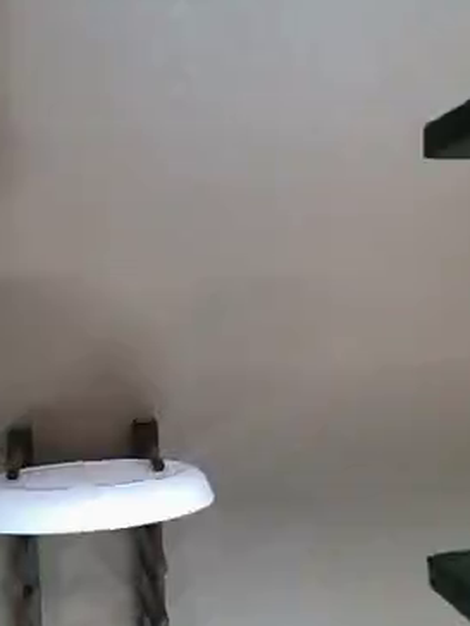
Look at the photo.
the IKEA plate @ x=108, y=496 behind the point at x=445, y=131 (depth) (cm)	28.5
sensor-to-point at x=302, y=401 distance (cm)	62.7
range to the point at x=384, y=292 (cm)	64.8
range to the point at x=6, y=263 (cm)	56.5
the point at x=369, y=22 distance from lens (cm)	64.7
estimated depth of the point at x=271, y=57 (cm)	62.4
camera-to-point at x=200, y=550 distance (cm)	60.3
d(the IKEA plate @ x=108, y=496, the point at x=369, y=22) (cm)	50.3
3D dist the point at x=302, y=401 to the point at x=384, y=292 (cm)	13.2
